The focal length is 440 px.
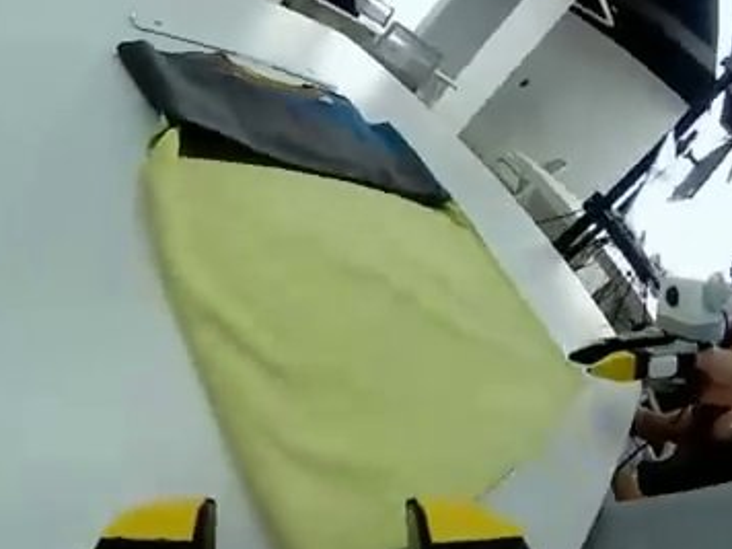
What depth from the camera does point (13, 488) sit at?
0.258 feet

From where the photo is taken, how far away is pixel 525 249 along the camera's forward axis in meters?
0.598

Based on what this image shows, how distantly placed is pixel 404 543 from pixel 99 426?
123 millimetres

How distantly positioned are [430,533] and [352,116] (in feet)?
1.475

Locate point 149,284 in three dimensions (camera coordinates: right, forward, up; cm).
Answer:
(-8.7, 16.0, -0.3)

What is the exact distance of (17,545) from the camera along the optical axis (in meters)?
0.069

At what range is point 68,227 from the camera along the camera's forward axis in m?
0.151

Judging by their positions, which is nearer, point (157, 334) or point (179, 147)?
point (157, 334)

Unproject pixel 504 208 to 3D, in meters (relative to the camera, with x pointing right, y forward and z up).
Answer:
(0.234, 0.700, 0.113)

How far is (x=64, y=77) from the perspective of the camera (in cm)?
22.1

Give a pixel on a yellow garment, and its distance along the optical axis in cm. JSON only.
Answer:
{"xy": [338, 309], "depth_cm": 22.1}

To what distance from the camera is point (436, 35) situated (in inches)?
156.75

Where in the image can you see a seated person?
(698, 457)

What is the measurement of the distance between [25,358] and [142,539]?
0.253 feet

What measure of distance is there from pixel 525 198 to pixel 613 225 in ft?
5.418

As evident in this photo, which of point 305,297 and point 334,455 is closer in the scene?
point 334,455

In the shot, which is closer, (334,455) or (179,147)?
(334,455)

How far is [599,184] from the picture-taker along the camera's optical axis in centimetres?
418.0

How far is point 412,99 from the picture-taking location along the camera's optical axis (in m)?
0.906
